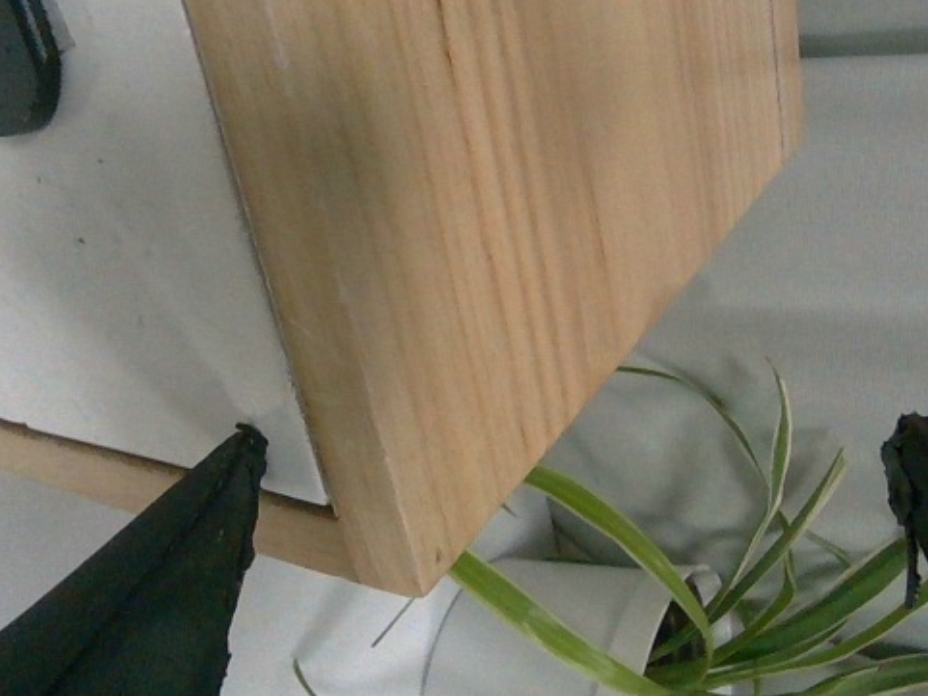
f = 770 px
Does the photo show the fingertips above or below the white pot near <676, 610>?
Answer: above
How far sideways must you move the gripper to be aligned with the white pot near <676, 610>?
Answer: right by 93 mm
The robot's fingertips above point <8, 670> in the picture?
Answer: yes
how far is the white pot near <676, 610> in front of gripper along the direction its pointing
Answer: 182 mm
